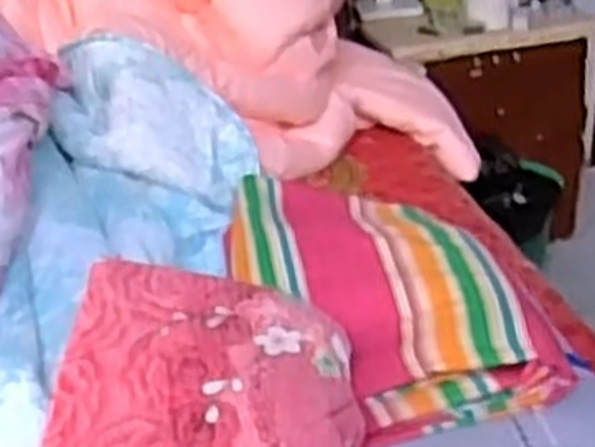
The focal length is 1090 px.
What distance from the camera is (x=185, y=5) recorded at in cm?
182.2

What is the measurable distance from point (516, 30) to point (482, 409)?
1783 mm

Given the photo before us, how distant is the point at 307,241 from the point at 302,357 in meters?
0.259

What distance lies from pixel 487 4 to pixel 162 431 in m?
1.897

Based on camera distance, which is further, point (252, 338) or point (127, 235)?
point (127, 235)

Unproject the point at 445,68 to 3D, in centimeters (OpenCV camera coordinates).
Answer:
(33.3, -35.1, 254.1)

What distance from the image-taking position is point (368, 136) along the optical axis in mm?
1944

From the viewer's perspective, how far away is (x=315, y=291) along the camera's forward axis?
1.099m

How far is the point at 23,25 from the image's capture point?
5.654 feet

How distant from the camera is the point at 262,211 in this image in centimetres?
121.3

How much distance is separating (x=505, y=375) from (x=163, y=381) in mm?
285

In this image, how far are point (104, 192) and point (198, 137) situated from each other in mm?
131

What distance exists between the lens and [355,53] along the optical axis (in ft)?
7.469

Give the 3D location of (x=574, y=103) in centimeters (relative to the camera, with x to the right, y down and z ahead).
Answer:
(63.5, -27.8, 262.4)

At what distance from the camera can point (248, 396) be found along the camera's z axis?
0.875 meters

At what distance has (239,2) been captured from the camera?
70.37 inches

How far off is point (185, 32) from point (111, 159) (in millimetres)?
615

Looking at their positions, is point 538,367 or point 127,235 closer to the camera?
point 538,367

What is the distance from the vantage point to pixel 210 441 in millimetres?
861

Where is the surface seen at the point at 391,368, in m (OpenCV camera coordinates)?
(0.081, 0.126, 0.964)
